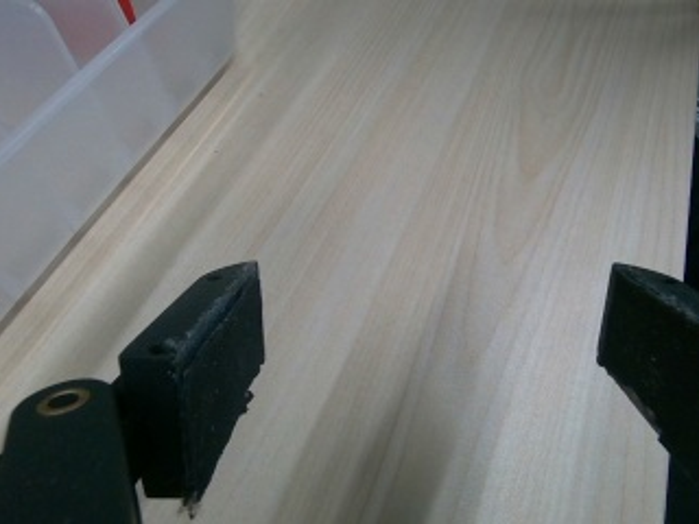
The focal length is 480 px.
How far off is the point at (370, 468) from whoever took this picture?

roughly 136mm

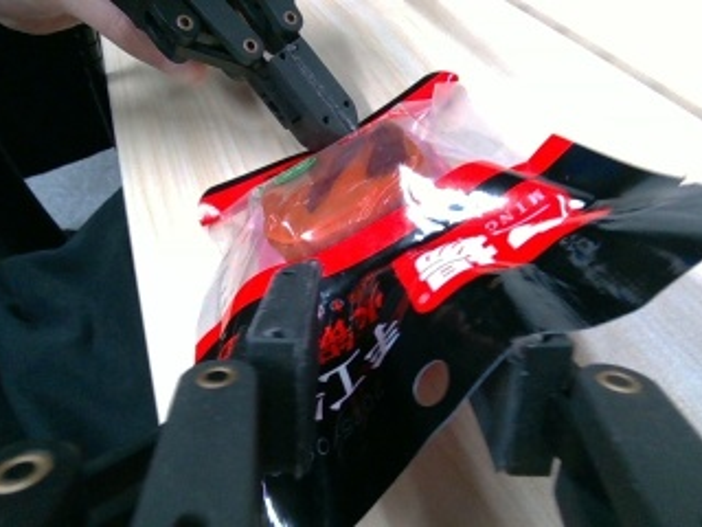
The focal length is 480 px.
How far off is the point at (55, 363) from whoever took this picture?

roughly 223mm

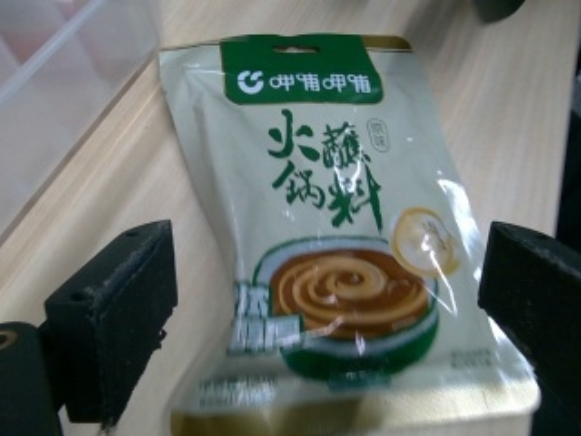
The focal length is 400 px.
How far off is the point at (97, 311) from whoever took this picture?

roughly 64mm

